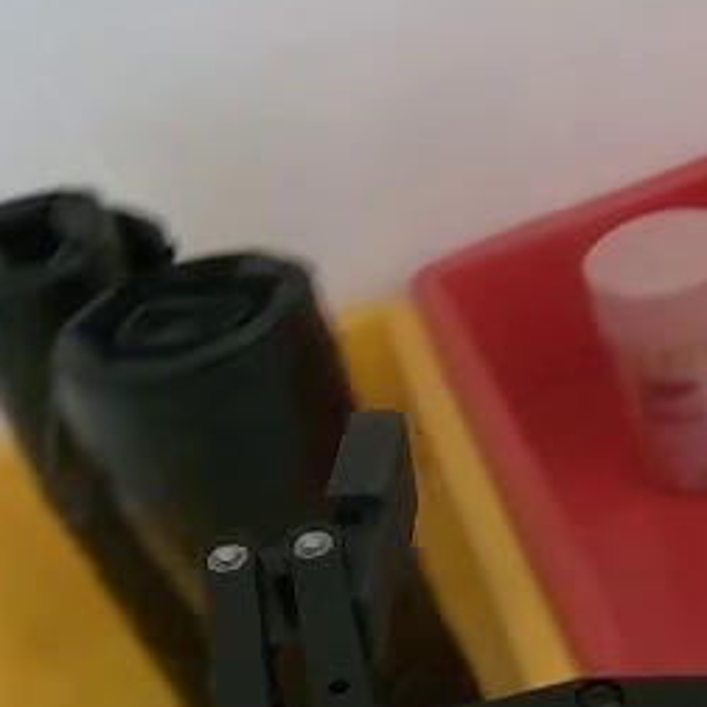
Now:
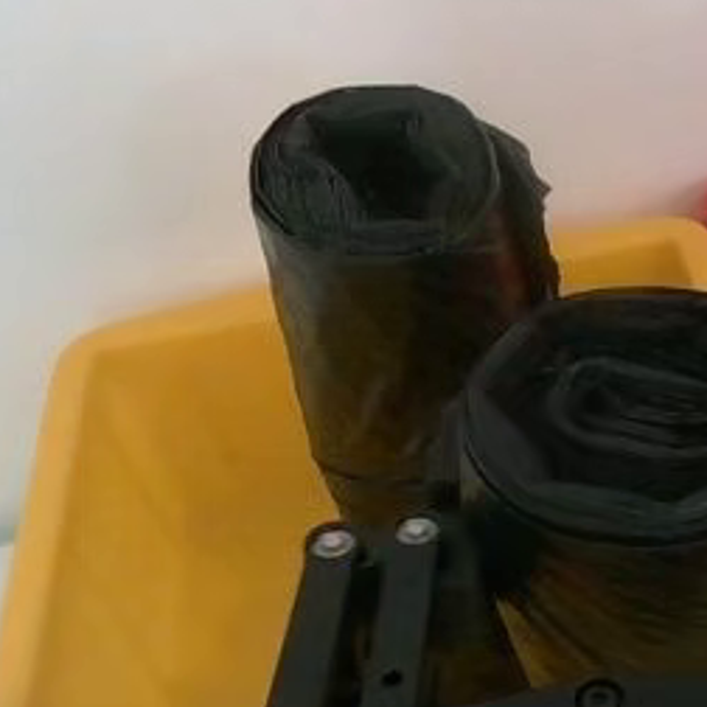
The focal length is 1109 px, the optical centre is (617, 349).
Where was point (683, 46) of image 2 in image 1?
[355, 158]
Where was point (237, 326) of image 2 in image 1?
hidden
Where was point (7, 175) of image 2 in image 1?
out of view
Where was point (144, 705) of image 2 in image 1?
out of view
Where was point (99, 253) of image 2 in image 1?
out of view
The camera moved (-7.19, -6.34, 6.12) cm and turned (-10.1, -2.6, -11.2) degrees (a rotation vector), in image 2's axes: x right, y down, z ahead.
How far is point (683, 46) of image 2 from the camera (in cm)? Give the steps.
Match in image 1: (355, 158)
Lens distortion: small
With the camera's turn undone = (355, 158) rotated by (10.1, 2.6, 11.2) degrees = (459, -93)
Disparity in x = 459 − 683 = -224 px
Pixels from centre = 459 − 617 = -158 px
Depth = (focal length × move right − pixels from centre × move ahead) ÷ disparity = (1109 × (-7.19) − (-158) × 6.12) ÷ (-224) = (-7973.71 − (-966.96)) ÷ (-224) = -7006.75 ÷ (-224) = 31.3 cm
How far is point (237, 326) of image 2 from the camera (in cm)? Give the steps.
Match in image 1: hidden, so can't triangulate
Depth by eye ≈ 32.5 cm
